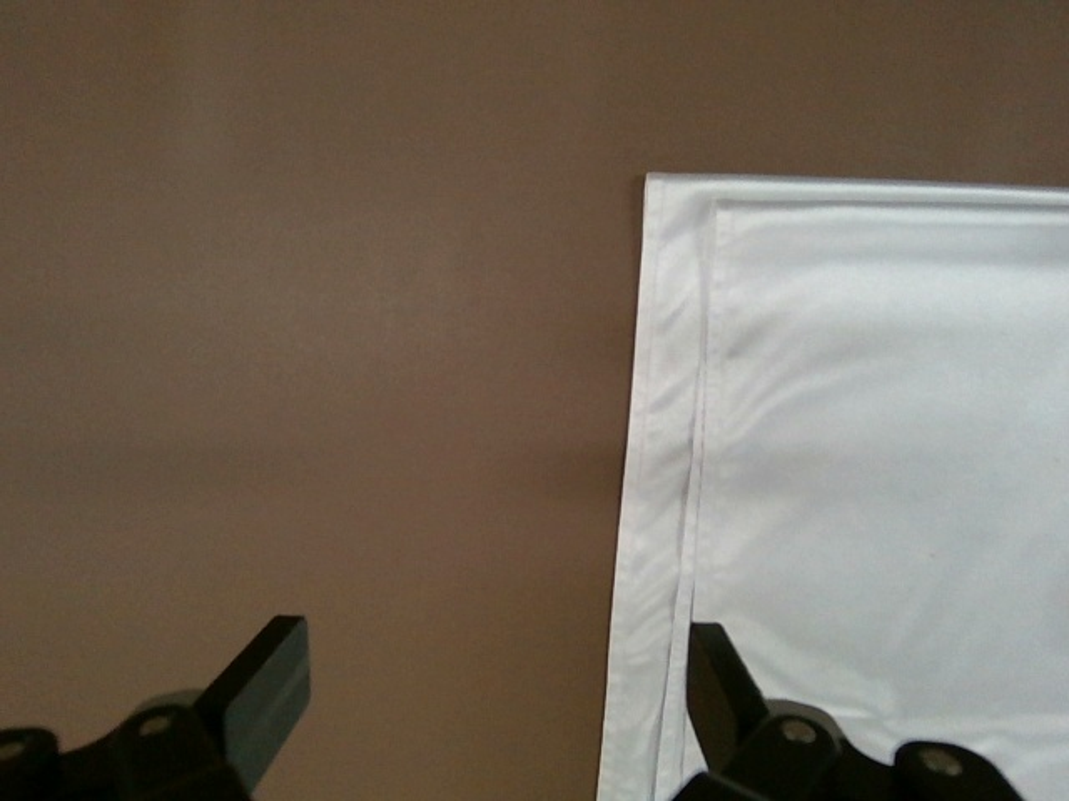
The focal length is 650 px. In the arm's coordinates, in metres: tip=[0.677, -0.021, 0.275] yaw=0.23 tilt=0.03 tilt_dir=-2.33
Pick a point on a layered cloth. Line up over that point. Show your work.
Layered cloth: pixel (884, 469)
Going straight down, the gripper lands at: (535, 457)
Offset right in the image ≈ 0.234 m
Offset up in the image ≈ -0.013 m
Image right, in the arm's axes = (cos(yaw), sin(yaw)) = (cos(0.23), sin(0.23)) = (0.974, 0.228)
Image up, in the arm's axes = (-sin(yaw), cos(yaw)) = (-0.228, 0.974)
Move = offset right * image right + offset up * image up = 0.234 * (0.974, 0.228) + (-0.013) * (-0.228, 0.974) = (0.231, 0.041) m
New position = tip + move = (0.677, -0.021) + (0.231, 0.041) = (0.908, 0.020) m
Distance to move = sqrt(0.231^2 + 0.041^2) = 0.235 m
Already lined up (within 0.02 m)? 0.235 >= 0.02, so no
